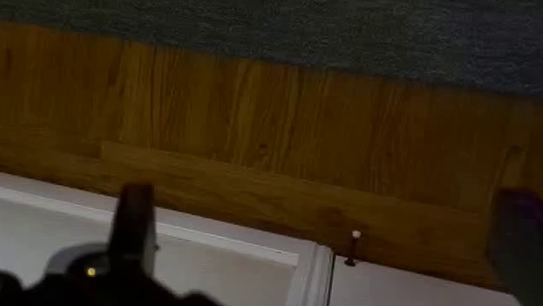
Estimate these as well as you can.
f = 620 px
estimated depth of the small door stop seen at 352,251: 156 centimetres.
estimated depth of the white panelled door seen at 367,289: 141 centimetres.
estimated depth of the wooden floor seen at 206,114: 154 centimetres.
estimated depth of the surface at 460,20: 140 centimetres.
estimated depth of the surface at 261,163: 155 centimetres.
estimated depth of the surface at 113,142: 159 centimetres.
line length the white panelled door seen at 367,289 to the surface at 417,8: 63 centimetres.
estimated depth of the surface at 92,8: 152 centimetres.
